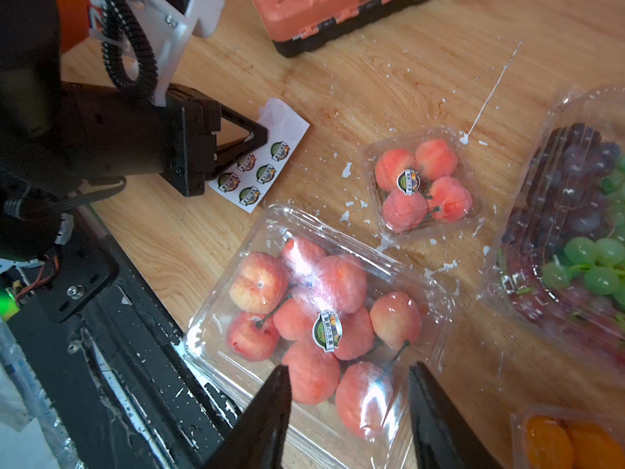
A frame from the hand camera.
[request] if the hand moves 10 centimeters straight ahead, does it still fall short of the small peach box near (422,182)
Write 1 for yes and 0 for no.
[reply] 1
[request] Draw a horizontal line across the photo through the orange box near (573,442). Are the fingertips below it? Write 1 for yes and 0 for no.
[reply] 0
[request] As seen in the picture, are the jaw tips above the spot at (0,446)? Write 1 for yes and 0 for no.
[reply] 1
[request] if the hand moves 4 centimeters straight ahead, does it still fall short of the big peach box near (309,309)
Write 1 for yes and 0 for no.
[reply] 1
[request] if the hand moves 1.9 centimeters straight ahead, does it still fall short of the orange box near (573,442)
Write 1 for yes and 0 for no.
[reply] 1
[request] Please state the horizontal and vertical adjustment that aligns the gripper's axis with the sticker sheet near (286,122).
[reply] 8.5 centimeters to the left / 5.2 centimeters up
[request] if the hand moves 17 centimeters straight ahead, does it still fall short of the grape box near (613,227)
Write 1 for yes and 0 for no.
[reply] 0
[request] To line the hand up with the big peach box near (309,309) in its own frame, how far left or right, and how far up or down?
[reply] 3.2 centimeters to the left / 4.9 centimeters down
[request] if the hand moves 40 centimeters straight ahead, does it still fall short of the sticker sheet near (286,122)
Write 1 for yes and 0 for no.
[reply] 0
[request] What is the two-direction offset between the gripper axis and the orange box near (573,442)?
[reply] 15.7 centimeters to the right / 12.2 centimeters down
